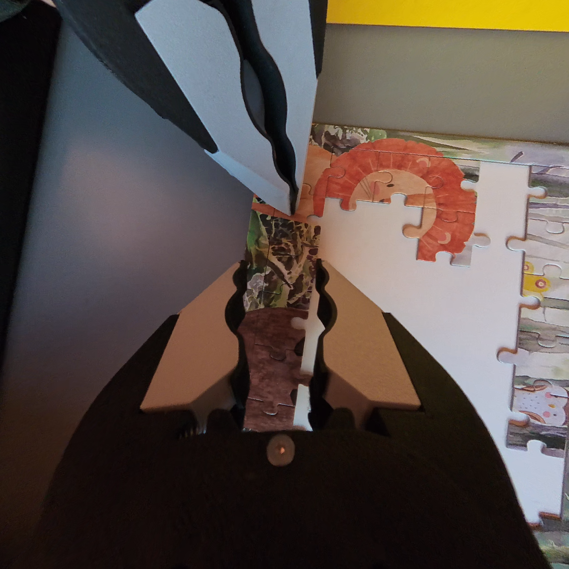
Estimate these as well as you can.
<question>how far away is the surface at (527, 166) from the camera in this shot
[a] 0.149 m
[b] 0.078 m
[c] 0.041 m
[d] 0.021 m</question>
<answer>a</answer>
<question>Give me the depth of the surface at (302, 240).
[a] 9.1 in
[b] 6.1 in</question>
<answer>b</answer>
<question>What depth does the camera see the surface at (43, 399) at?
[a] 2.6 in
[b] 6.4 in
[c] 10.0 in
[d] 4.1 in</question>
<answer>b</answer>
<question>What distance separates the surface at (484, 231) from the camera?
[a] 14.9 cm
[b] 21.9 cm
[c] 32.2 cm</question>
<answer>a</answer>
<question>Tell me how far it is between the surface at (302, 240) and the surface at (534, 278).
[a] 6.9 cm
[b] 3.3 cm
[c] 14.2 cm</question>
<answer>c</answer>
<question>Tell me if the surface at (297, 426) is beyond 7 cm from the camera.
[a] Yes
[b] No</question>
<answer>a</answer>
